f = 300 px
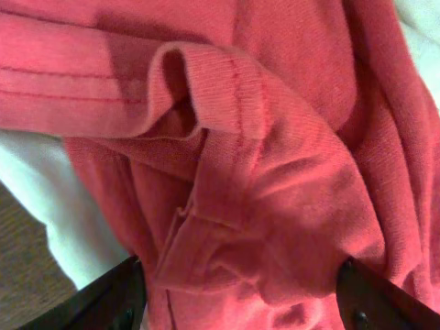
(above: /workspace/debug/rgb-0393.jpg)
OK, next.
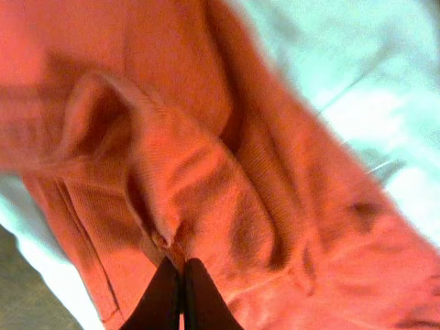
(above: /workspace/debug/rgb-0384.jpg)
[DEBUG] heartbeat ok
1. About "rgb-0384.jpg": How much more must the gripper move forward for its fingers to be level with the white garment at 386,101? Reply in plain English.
Around 6.4 cm to go.
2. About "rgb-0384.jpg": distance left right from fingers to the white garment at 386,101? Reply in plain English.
Something like 9.4 cm right.
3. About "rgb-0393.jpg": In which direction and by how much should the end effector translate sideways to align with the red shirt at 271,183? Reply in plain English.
0.9 cm right, roughly.
